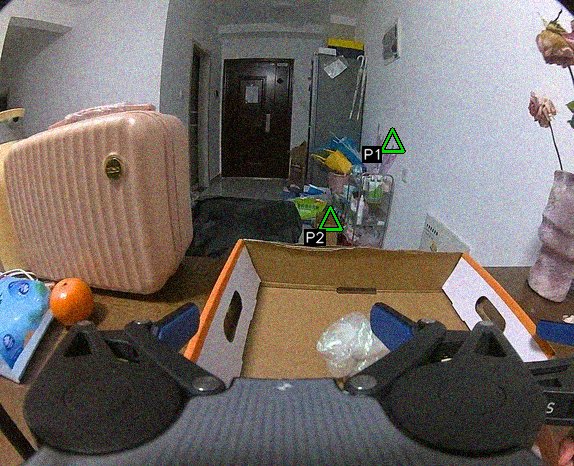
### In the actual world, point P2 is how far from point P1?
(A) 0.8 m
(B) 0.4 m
A

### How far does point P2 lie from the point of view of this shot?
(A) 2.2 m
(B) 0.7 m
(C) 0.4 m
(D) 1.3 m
A

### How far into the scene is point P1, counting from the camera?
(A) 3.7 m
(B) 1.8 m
B

